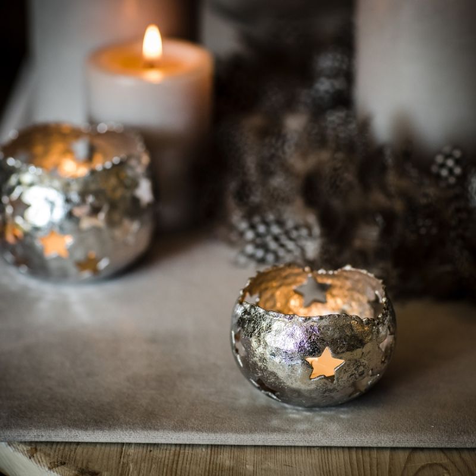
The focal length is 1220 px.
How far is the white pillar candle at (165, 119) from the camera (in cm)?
92.0
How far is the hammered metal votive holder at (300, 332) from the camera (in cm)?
70.6
